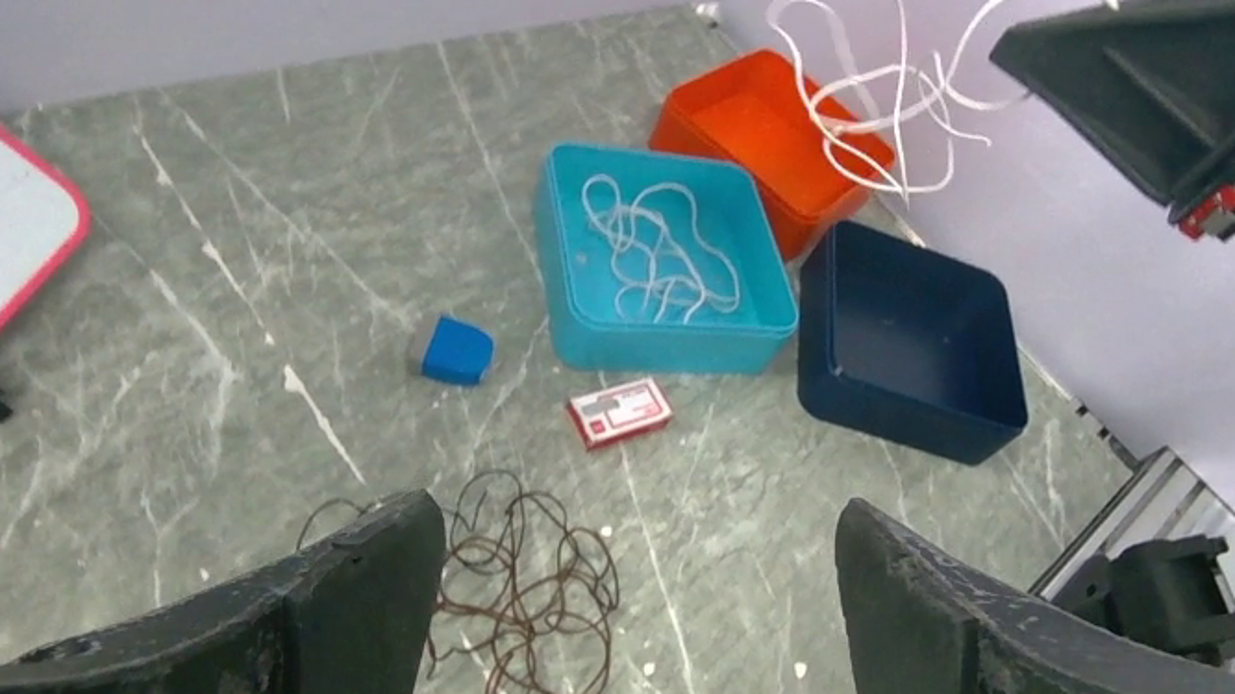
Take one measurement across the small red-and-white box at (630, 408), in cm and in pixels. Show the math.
Physical size ≈ 7.1 cm
Edge pixels: (576, 425), (665, 398)
Size in the image = √((665 − 576)² + (425 − 398)²) = 93 px
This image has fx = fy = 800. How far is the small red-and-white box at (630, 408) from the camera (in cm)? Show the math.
Distance from the camera = focal length × physical size / size in the image = 800 × 7.1 / 93 = 61.1 cm
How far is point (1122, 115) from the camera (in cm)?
26.7
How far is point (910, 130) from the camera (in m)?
0.853
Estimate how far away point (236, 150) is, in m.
0.602
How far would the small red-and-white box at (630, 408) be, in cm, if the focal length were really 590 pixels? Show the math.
Distance from the camera = focal length × physical size / size in the image = 590 × 7.1 / 93 = 45.0 cm
